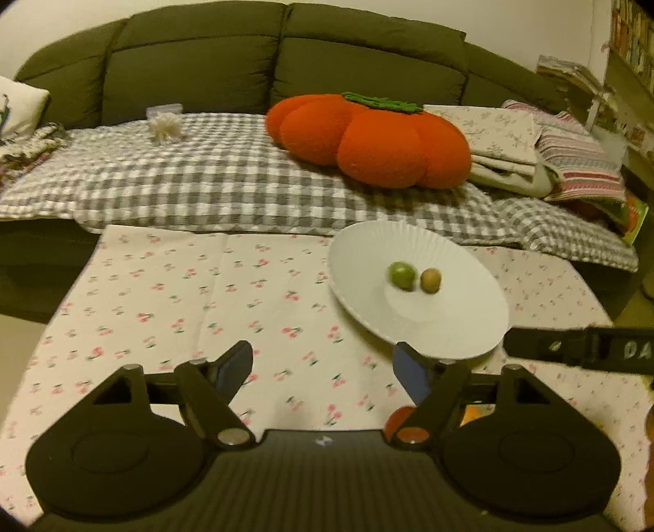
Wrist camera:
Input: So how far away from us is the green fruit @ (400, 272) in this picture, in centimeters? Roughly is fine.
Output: 33 centimeters
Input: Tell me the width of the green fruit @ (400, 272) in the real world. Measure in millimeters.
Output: 32 millimeters
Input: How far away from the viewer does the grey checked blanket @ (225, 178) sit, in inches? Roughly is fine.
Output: 16 inches
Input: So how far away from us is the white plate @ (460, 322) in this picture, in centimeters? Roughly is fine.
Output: 30 centimeters
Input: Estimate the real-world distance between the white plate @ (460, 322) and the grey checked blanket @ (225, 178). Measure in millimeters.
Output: 351 millimeters
